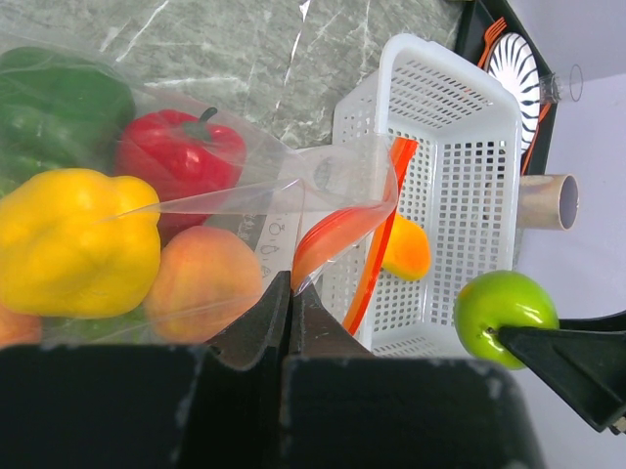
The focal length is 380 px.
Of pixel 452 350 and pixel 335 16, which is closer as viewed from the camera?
pixel 335 16

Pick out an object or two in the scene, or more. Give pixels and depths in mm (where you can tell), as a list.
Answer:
- red pepper (176,161): 237 mm
- zip-top bag (323,186)
- peach (201,283): 221 mm
- white mesh basket (469,147)
- green pepper (54,107)
- yellow pepper (68,244): 173 mm

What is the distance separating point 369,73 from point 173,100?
23.8 cm

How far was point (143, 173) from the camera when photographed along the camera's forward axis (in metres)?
0.232

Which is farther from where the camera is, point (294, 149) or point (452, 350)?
point (452, 350)

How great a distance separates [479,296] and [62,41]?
358 mm

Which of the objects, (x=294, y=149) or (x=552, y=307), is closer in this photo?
(x=552, y=307)

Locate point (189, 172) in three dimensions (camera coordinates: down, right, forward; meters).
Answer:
(-0.041, -0.077, 0.241)

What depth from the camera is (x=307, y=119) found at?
395 mm

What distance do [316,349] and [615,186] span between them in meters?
0.843

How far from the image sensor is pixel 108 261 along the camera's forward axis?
186 millimetres

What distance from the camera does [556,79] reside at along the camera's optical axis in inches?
27.55

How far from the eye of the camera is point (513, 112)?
0.455 m

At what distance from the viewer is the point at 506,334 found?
11.10 inches

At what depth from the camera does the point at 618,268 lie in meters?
0.664

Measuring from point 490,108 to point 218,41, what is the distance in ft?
1.055

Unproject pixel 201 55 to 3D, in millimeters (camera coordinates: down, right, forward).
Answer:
(-153, -93, 320)

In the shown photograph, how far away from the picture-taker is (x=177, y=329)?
0.718 feet
